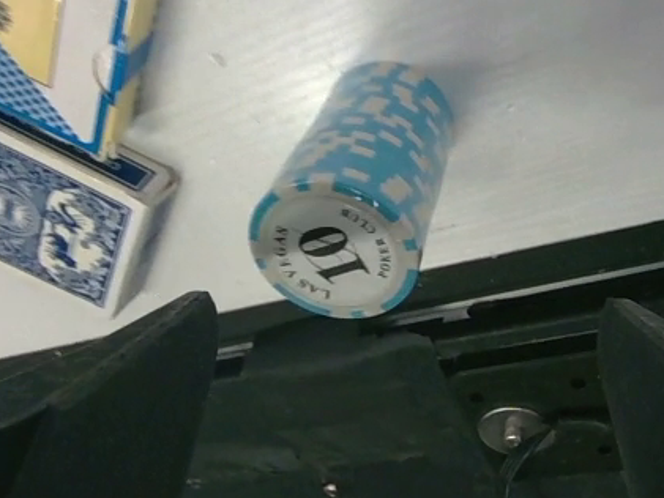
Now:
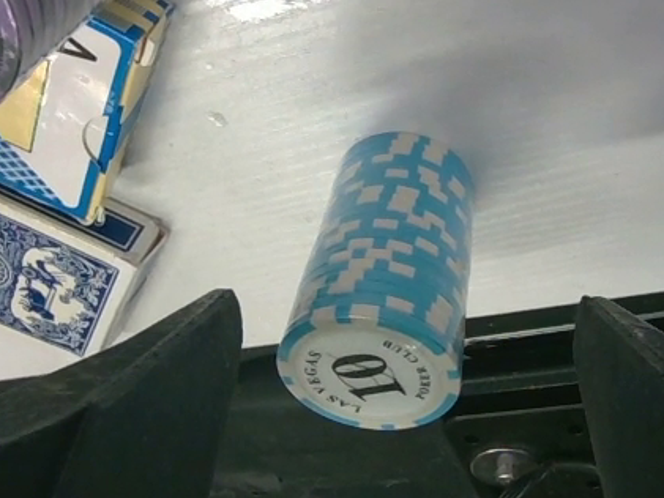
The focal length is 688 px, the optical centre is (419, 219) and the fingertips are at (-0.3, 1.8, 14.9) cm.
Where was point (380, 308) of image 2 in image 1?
[337, 175]
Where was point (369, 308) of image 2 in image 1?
[326, 176]
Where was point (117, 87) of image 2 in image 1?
[121, 15]
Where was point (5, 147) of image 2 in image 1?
[29, 84]
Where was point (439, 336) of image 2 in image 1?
[393, 205]
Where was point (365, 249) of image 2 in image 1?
[332, 138]
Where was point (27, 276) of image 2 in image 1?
[52, 221]
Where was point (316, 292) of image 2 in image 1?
[285, 172]
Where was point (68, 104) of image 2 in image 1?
[80, 36]
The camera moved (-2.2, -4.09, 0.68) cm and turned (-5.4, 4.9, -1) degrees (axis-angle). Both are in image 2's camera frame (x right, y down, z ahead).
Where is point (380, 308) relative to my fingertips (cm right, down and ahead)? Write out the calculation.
Same point in image 1: (337, 175)
Lens distortion: small
Without the rotation = (337, 175) rotated by (5.4, -4.9, 1) degrees = (277, 106)
Parallax in y = 106 − 308 = -202 px
Pixels from centre = 106 − 219 = -113 px
Depth = (focal length × move down − pixels from centre × move ahead) / parallax = (688 × (-4.09) − (-113) × 0.68) / (-202) = (-2813.92 − (-76.84)) / (-202) = -2737.08 / (-202) = 13.5 cm
Right of the camera = (x − centre x) × depth / focal length = (380 − 419) × 13.5 / 688 = -0.8 cm
Down from the camera = (y − centre y) × depth / focal length = (308 − 219) × 13.5 / 688 = 1.7 cm
From the fingertips = (right, down, depth) − fingertips = (-0.8, 1.7, 13.5) − (-0.3, 1.8, 14.9) = (-0.5, -0.1, -1.4) cm
Would the fingertips close on that exact spot? maybe
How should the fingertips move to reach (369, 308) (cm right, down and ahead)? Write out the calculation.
Same point in image 1: (326, 176)
Lens distortion: small
Without the rotation = (326, 176) rotated by (5.4, -4.9, 1) degrees = (265, 107)
Parallax in y = 107 − 308 = -201 px
Pixels from centre = 107 − 219 = -112 px
Depth = (focal length × move down − pixels from centre × move ahead) / parallax = (688 × (-4.09) − (-112) × 0.68) / (-201) = (-2813.92 − (-76.16)) / (-201) = -2737.76 / (-201) = 13.6 cm
Right of the camera = (x − centre x) × depth / focal length = (369 − 419) × 13.6 / 688 = -1.0 cm
Down from the camera = (y − centre y) × depth / focal length = (308 − 219) × 13.6 / 688 = 1.8 cm
From the fingertips = (right, down, depth) − fingertips = (-1.0, 1.8, 13.6) − (-0.3, 1.8, 14.9) = (-0.7, 0.0, -1.3) cm
Would the fingertips close on that exact spot? maybe
